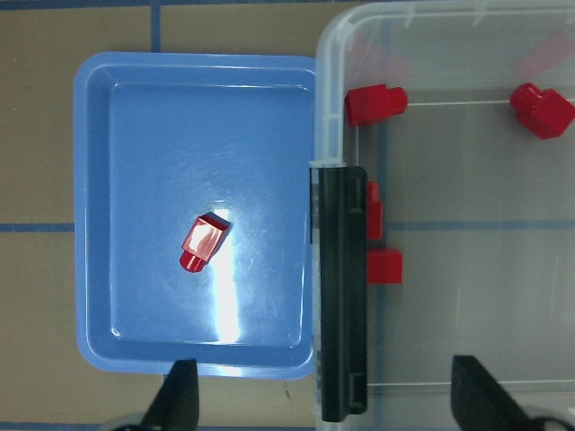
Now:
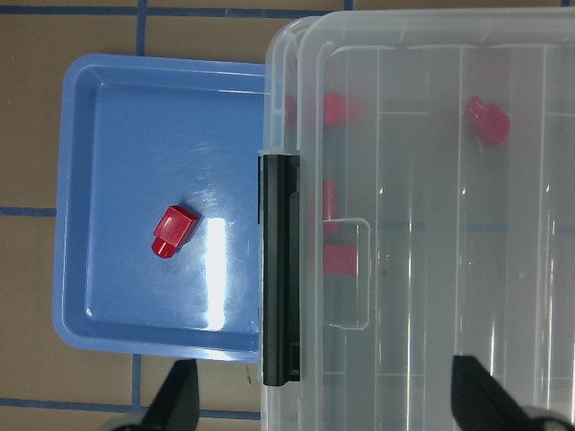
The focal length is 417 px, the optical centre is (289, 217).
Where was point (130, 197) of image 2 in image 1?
[153, 207]
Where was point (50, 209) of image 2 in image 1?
[67, 224]
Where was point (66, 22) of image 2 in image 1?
[72, 18]
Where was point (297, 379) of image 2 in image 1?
[359, 412]
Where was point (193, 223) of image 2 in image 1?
[223, 233]
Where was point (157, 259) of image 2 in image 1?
[185, 274]
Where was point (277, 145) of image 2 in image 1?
[333, 155]
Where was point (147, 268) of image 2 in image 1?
[175, 282]
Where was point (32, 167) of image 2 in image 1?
[45, 179]
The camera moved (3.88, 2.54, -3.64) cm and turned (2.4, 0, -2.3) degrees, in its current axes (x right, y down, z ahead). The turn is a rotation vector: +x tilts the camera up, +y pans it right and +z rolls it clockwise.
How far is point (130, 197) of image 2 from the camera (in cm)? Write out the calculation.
Match in image 1: (153, 207)
Lens distortion: small
Corrected for the turn = (153, 207) rotated by (-2.4, 0, 2.3) degrees = (153, 219)
Parallax in x = 153 - 130 = 23 px
Pixels from centre = 153 - 289 = -136 px
Depth = (focal length * move right - pixels from centre * move ahead) / parallax = (417 * 3.88 - (-136) * (-3.64)) / 23 = (1617.96 - 495.04) / 23 = 1122.92 / 23 = 48.8 cm
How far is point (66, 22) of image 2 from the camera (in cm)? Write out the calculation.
Match in image 1: (72, 18)
Lens distortion: small
Corrected for the turn = (72, 18) rotated by (-2.4, 0, 2.3) degrees = (84, 31)
Parallax in x = 84 - 66 = 18 px
Pixels from centre = 84 - 289 = -205 px
Depth = (focal length * move right - pixels from centre * move ahead) / parallax = (417 * 3.88 - (-205) * (-3.64)) / 18 = (1617.96 - 746.2) / 18 = 871.76 / 18 = 48.4 cm
